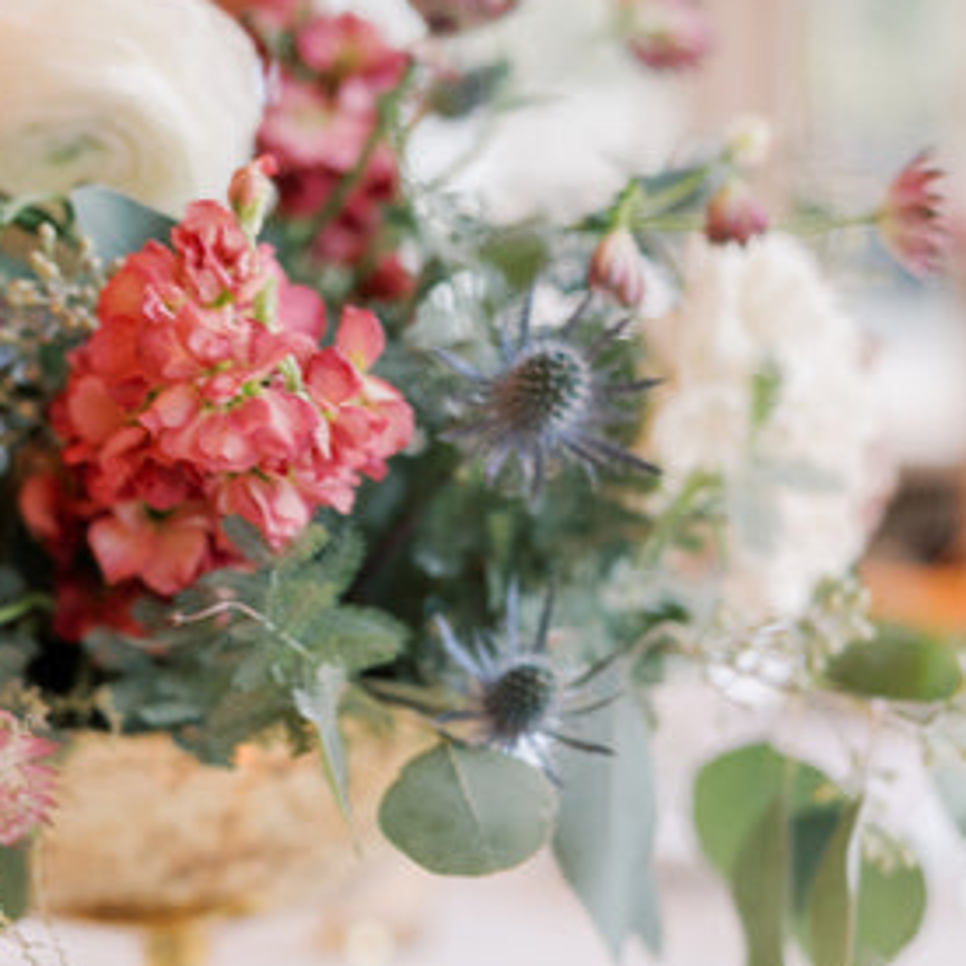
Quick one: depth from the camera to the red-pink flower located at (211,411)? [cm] I'd say 87.8 cm.
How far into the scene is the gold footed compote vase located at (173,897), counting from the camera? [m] Estimated at 1.043 m.
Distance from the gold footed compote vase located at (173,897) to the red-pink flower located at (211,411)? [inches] Just about 7.8 in.
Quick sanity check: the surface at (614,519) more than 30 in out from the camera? Yep
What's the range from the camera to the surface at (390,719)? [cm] Approximately 96.8 cm.
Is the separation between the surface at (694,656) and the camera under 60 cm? Nope
